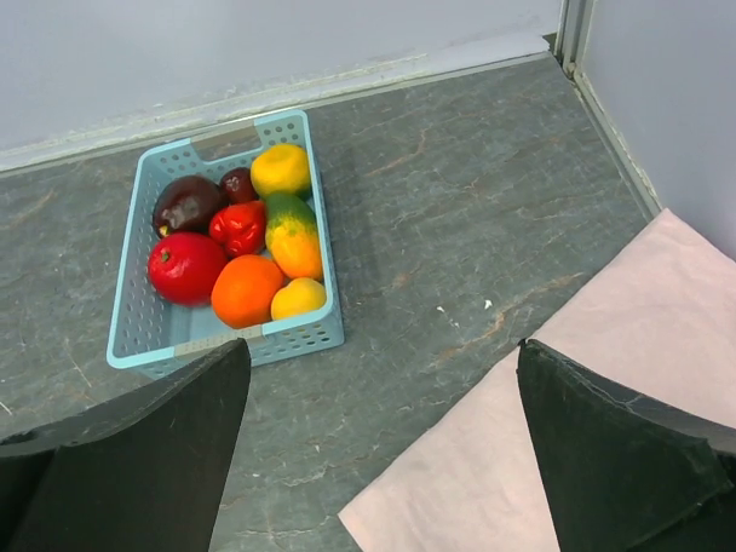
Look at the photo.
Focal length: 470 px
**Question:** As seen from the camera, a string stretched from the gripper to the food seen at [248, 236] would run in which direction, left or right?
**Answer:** left

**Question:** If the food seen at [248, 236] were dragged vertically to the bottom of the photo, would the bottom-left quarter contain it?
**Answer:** yes

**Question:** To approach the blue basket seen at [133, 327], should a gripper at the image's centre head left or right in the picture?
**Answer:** left

